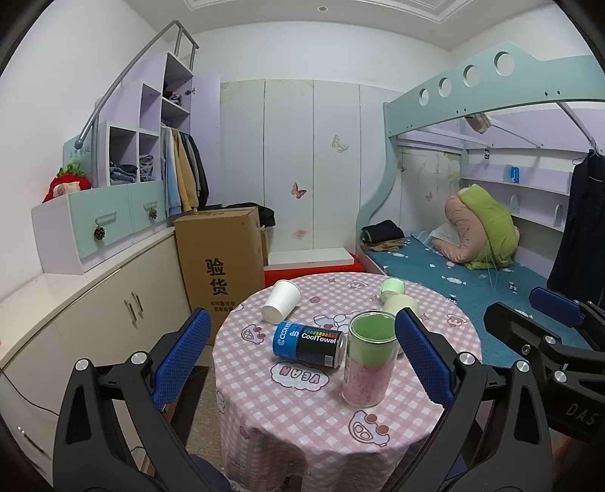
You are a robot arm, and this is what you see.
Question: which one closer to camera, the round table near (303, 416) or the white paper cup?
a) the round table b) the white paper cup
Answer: a

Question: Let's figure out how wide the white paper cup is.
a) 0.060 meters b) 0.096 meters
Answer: a

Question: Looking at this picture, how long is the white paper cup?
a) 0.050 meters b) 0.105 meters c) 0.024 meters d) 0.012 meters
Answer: b

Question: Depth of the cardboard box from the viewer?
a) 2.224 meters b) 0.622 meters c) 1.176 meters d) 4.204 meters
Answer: c

